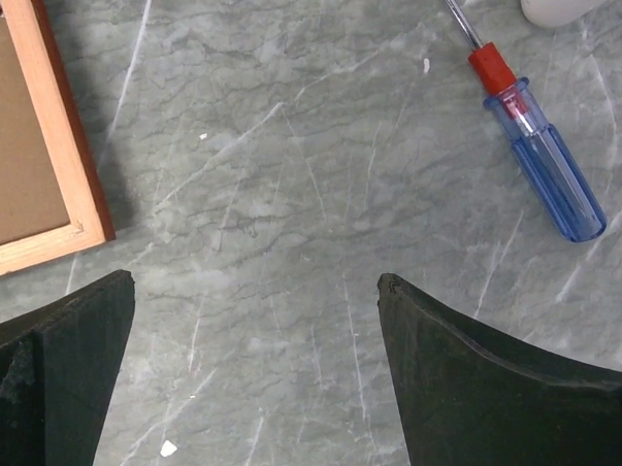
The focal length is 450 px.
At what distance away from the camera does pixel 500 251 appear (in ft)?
0.878

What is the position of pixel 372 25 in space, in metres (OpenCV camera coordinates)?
(0.034, -0.114, 0.247)

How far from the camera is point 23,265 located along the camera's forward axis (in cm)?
21.9

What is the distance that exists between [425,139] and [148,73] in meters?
0.158

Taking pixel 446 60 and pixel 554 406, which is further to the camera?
pixel 446 60

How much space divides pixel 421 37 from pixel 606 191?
0.455 ft

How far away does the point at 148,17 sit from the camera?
0.233 m

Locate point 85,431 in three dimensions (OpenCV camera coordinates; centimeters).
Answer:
(-5.7, 5.0, 10.8)

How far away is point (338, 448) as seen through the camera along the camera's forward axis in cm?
26.8

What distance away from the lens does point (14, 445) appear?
0.078m

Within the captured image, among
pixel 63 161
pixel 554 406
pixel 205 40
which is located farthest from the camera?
pixel 205 40

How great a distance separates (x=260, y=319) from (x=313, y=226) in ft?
0.200

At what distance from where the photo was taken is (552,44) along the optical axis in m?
0.260

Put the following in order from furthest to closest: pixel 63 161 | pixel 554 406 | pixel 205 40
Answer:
pixel 205 40
pixel 63 161
pixel 554 406

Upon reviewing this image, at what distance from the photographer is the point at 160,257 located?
245mm

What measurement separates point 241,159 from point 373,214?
0.080 m

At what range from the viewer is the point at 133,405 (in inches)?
9.89

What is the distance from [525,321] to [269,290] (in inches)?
5.94

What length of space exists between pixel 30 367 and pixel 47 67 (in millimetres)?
187

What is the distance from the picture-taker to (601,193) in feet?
0.890

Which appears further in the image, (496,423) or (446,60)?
(446,60)

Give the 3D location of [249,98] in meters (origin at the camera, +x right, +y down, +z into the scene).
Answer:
(-0.034, -0.074, 0.243)

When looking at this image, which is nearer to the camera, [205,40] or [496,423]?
[496,423]
